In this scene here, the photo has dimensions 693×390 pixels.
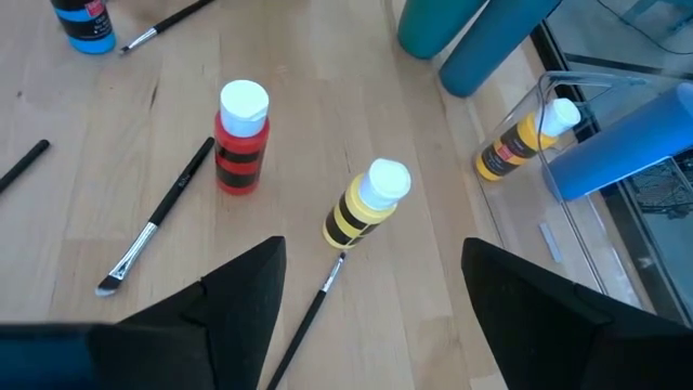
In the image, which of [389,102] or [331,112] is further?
[389,102]

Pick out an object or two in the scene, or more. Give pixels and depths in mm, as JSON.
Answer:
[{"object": "small yellow-and-black striped plastic bottle", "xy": [361, 206], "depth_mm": 223}]

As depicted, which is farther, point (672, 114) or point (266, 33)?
point (266, 33)

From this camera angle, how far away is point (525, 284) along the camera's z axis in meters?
0.075

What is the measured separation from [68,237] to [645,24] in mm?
3776

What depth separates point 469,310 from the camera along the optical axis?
29.8 cm

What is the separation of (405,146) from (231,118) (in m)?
0.197

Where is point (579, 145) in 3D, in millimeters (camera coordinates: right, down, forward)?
(244, -48, 363)

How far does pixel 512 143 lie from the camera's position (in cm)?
32.0

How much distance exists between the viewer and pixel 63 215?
235 mm

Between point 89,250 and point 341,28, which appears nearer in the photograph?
point 89,250

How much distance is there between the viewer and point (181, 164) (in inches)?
10.82

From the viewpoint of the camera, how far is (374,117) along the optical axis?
35.5 centimetres

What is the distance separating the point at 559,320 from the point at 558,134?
28.0cm

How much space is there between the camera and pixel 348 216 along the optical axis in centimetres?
23.8

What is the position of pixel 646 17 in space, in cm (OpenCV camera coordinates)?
(236.5, -136.2, 273.6)

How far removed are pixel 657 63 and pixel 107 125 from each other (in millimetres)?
3398

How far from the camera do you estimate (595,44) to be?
233.3cm
